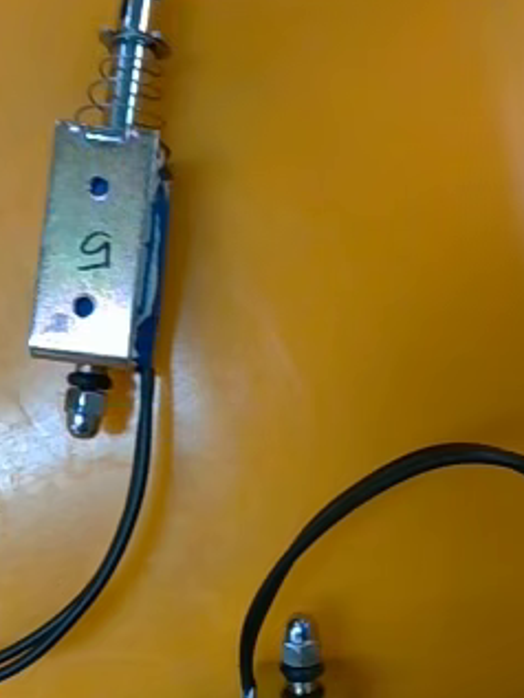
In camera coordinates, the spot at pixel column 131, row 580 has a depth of 12.5 centimetres.
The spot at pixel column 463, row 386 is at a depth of 12.5 centimetres.
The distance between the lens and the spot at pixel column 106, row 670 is 12.4 centimetres.
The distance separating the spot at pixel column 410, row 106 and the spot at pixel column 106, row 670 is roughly 9.3 centimetres.
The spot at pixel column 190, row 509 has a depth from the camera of 12.5 centimetres.
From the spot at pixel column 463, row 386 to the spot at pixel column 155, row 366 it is 4.4 centimetres.
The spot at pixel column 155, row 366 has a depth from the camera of 12.6 centimetres.
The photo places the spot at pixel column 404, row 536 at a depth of 12.5 centimetres.
